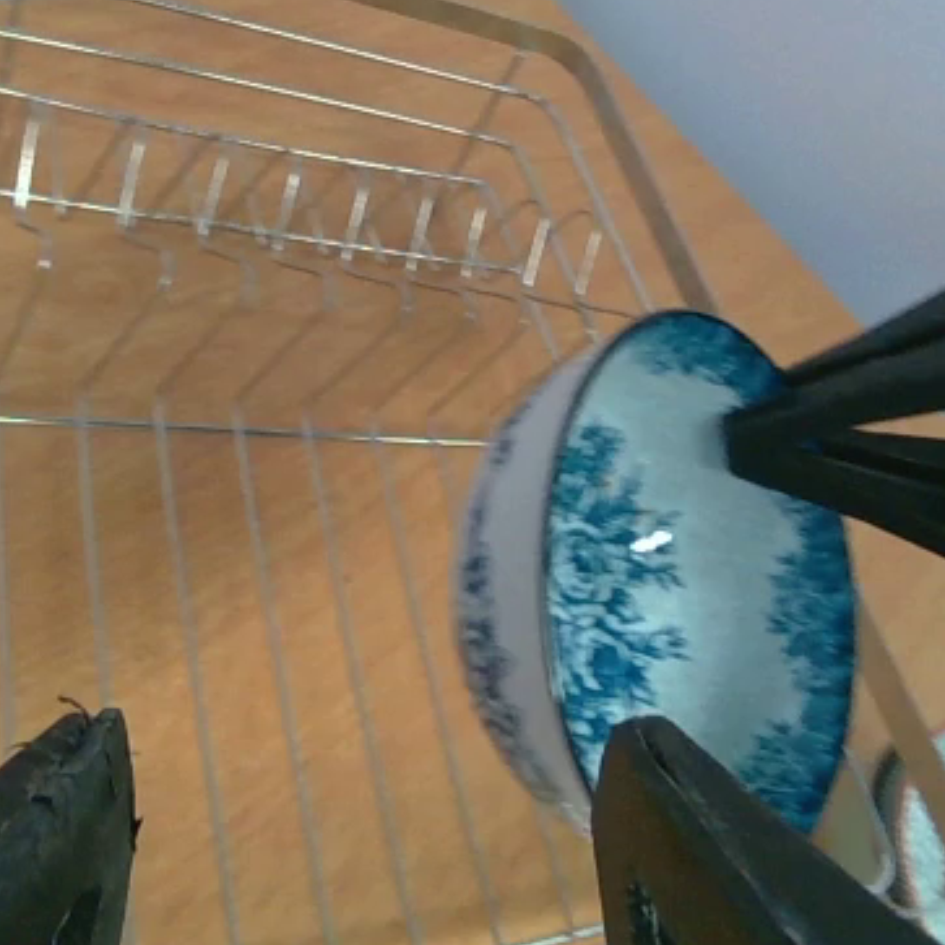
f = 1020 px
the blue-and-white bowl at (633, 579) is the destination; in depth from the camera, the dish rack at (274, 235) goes closer
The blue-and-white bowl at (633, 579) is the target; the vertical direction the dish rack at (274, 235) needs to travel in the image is down.
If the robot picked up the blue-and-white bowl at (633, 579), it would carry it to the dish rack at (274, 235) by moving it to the left in the frame.
